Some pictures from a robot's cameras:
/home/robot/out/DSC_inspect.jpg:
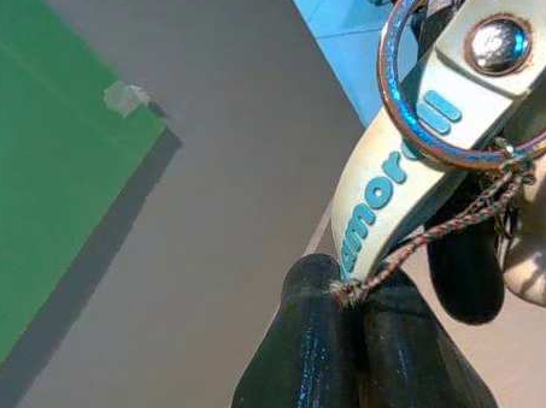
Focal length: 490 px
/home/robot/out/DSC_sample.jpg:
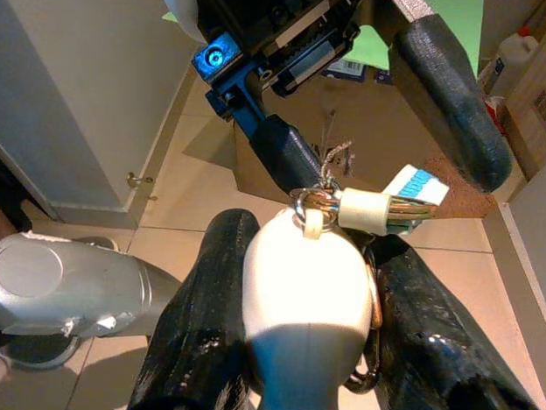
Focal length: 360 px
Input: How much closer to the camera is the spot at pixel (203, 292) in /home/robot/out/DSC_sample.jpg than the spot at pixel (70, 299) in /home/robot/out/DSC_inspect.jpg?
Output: 62.7 cm
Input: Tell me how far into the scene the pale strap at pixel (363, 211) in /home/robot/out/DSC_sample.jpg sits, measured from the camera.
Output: about 6.9 cm
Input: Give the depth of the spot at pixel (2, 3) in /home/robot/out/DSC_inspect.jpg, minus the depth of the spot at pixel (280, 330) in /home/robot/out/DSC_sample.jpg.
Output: 53.3 cm
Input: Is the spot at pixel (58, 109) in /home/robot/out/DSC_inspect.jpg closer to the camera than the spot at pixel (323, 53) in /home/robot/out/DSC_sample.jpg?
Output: no
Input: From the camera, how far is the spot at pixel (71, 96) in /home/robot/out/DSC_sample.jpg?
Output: about 75.6 cm
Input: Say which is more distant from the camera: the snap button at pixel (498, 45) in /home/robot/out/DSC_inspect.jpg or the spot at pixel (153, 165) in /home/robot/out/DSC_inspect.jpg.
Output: the spot at pixel (153, 165) in /home/robot/out/DSC_inspect.jpg
